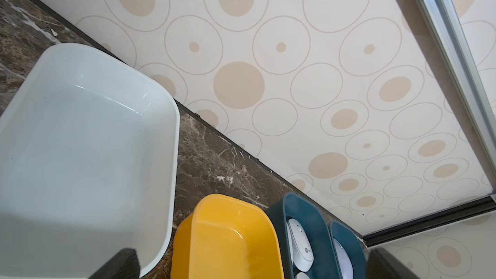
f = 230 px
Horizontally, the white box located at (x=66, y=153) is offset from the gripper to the left.
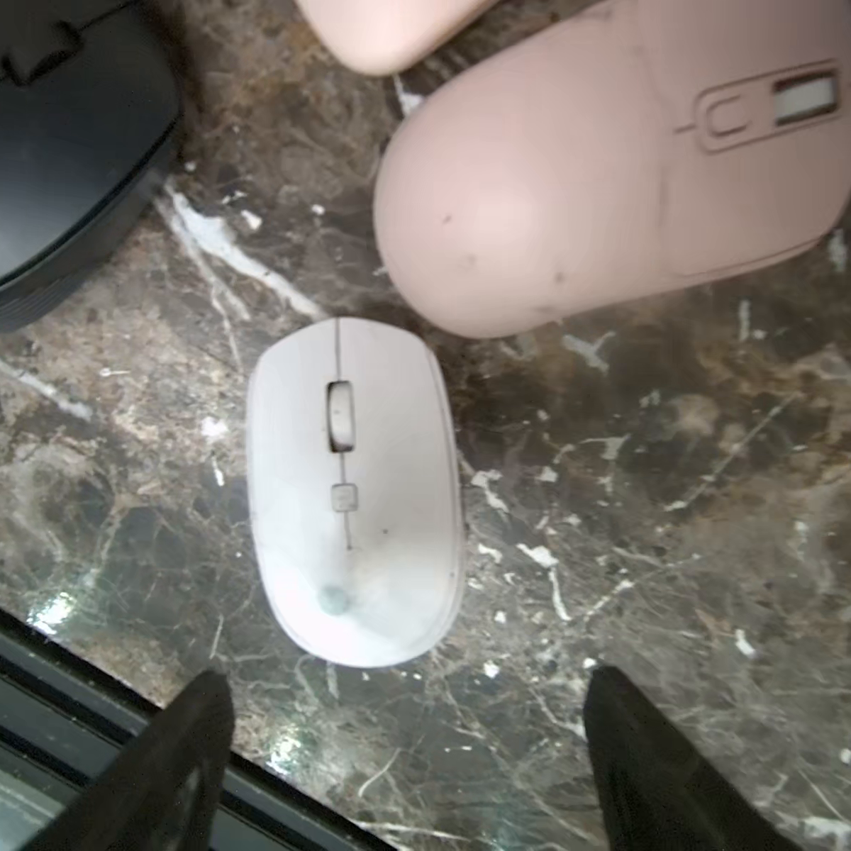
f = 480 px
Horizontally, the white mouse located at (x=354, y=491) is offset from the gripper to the left.
